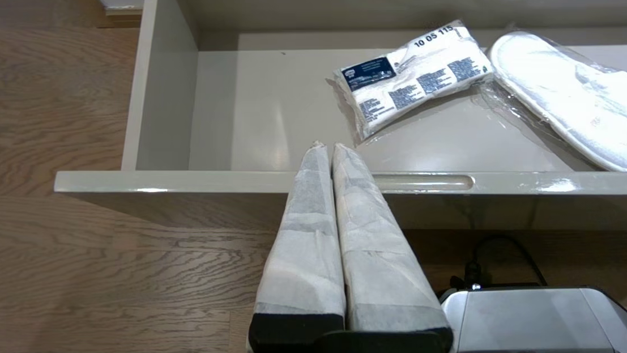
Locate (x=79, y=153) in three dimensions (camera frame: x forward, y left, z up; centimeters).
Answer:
(95.0, 62.2, 6.0)

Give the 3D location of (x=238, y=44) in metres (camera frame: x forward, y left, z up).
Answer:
(0.579, 0.119, 0.209)

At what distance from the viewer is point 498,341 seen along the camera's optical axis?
0.59m

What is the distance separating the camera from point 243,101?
0.55 m

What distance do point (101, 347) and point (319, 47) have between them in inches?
32.06

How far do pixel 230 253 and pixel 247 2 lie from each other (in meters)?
0.57

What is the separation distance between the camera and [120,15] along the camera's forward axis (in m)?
1.04

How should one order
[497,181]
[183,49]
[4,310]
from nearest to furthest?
[497,181] < [183,49] < [4,310]

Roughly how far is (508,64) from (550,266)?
22.16 inches

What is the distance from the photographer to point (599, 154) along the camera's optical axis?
48.8 cm

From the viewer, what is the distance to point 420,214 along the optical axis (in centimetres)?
39.6

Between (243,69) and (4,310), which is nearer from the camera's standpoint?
(243,69)

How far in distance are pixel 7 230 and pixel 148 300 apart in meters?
0.43

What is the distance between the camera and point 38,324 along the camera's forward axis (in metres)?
0.85

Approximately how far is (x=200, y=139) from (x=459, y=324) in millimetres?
496

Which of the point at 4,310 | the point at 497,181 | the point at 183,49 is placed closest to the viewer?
the point at 497,181

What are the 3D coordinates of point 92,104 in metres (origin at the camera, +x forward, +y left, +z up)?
(0.992, 0.611, 0.199)

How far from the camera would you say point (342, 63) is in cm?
56.9

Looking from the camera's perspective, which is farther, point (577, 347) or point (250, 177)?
point (577, 347)

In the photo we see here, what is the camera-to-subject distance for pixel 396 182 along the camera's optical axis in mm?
301

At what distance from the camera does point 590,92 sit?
502mm

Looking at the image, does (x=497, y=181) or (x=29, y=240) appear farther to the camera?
(x=29, y=240)

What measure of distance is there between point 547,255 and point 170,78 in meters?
0.89
